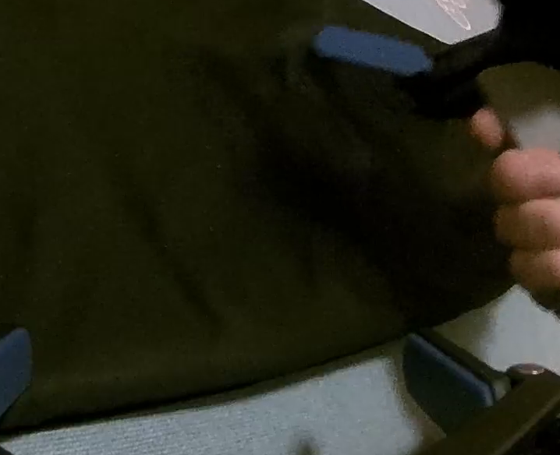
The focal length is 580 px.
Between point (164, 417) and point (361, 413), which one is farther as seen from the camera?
point (361, 413)

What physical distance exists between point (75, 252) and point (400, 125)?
0.697 feet

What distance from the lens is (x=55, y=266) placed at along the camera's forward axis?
15.7cm

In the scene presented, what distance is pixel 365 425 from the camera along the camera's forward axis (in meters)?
0.22

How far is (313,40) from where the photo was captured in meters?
0.29

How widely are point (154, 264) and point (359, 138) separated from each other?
0.478 ft

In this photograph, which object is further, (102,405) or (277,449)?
(277,449)

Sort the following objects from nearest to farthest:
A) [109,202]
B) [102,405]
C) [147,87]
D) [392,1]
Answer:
[102,405], [109,202], [147,87], [392,1]

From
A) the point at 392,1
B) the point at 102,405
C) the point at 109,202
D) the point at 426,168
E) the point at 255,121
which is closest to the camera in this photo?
the point at 102,405

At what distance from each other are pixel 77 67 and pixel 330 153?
4.88 inches

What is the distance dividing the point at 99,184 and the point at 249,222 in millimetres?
61

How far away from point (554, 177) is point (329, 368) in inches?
4.40

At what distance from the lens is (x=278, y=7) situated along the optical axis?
29.3cm

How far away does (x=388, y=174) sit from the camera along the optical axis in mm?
292

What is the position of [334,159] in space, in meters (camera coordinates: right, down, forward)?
(0.025, -0.031, 0.267)

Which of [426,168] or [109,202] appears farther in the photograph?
[426,168]

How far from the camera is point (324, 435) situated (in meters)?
0.21

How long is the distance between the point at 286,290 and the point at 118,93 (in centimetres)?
9.5

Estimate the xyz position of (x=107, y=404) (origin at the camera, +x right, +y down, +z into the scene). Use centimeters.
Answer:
(-4.8, 5.1, 15.3)

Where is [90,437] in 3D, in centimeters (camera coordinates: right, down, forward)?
(-5.2, 6.0, 15.0)

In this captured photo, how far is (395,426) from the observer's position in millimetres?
235

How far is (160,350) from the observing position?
0.555ft

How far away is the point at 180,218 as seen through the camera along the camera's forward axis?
195 millimetres
